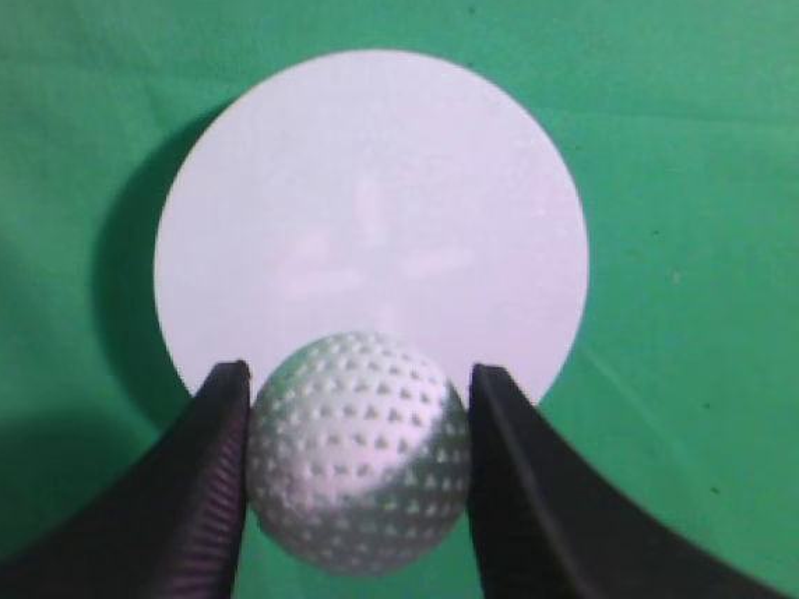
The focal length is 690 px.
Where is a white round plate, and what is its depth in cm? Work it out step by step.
Location: (375, 190)
Edges: (162, 216), (585, 230)
Span in pixels = √((585 - 162)² + (230 - 216)²) = 423 px
Actual span ≈ 11.8 cm
Depth = focal length × actual span / span in pixels = 690 × 11.8 / 423 = 19.2 cm
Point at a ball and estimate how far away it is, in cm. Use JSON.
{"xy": [359, 446], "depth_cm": 9.7}
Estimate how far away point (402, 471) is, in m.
0.097
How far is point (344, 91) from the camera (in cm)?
18.7
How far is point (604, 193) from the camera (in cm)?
19.8
